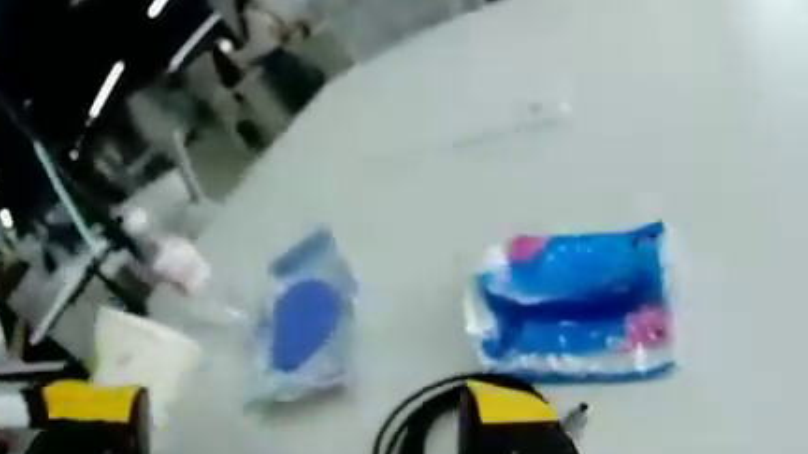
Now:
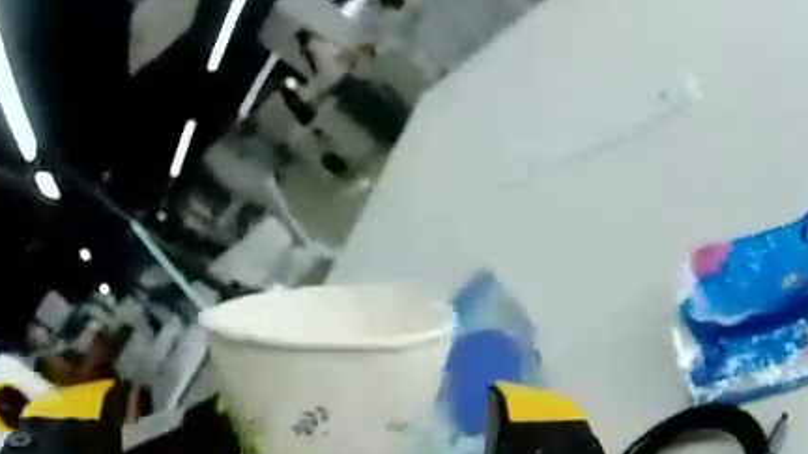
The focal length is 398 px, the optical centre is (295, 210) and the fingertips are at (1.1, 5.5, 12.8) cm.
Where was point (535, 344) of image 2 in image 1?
[353, 298]
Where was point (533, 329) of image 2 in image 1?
[355, 285]
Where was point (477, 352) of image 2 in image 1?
[304, 299]
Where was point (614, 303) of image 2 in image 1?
[430, 273]
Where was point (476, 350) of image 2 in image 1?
[303, 297]
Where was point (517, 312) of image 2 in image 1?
[343, 268]
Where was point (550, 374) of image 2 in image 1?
[362, 327]
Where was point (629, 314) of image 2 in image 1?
[437, 281]
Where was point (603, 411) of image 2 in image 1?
[396, 364]
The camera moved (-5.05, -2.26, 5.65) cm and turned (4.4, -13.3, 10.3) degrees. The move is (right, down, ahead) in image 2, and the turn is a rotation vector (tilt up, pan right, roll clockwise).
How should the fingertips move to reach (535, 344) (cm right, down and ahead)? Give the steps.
In image 1: (353, 298)
Lens distortion: too large to triangulate
Estimated depth ≈ 26.7 cm
Right of the camera ≈ 19.6 cm
Down from the camera ≈ 10.9 cm
From the fingertips = (right, down, depth) - fingertips = (19.6, 10.9, 26.7) - (1.1, 5.5, 12.8) = (18.5, 5.4, 13.9) cm
Would closing now pinch that exact spot? no
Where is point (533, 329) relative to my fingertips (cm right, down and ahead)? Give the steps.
In image 1: (355, 285)
Lens distortion: too large to triangulate
Estimated depth ≈ 28.2 cm
Right of the camera ≈ 20.2 cm
Down from the camera ≈ 10.1 cm
From the fingertips = (right, down, depth) - fingertips = (20.2, 10.1, 28.2) - (1.1, 5.5, 12.8) = (19.1, 4.6, 15.4) cm
Would closing now pinch that exact spot? no
